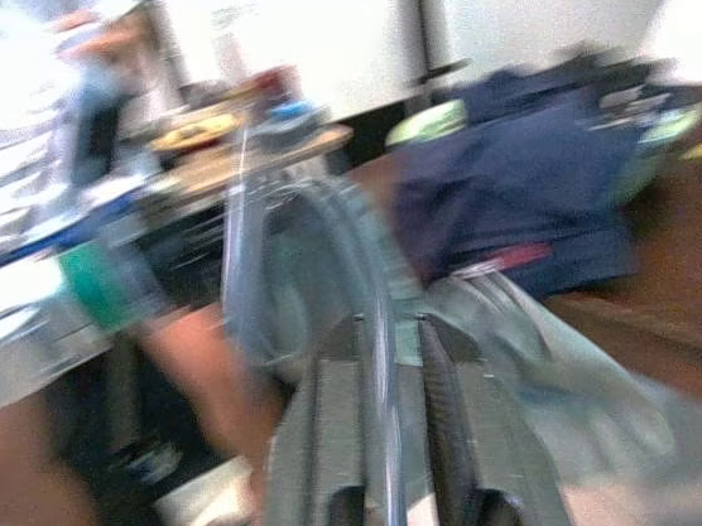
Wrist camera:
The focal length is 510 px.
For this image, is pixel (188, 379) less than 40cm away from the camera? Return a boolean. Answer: False
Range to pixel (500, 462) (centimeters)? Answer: The camera is 6.9cm from pixel (500, 462).
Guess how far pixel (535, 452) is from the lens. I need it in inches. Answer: It's about 2.9in away.
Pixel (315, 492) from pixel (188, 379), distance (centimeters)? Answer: approx 79.8cm
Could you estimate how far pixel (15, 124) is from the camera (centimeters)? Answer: It's 79.8cm away.
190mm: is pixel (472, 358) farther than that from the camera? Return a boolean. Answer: False
